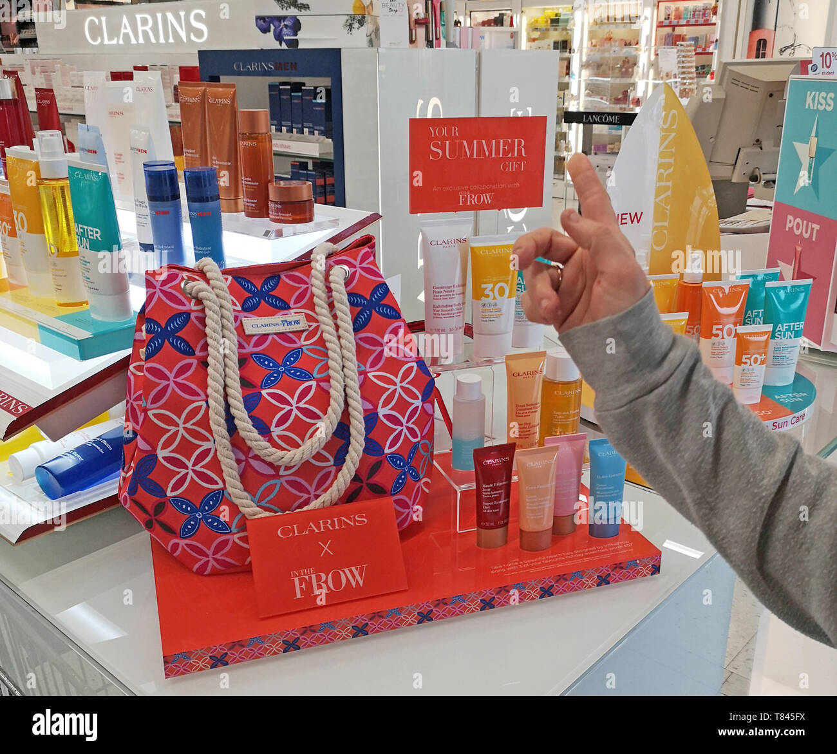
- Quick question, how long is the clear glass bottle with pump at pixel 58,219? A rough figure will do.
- 17 centimeters
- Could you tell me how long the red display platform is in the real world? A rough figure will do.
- 45 centimeters
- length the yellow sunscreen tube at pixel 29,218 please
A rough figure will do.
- 15 centimeters
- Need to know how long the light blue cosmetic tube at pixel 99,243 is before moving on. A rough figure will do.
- 16 centimeters
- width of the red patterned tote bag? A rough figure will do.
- 30 centimeters
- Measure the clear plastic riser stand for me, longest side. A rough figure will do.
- 21 centimeters
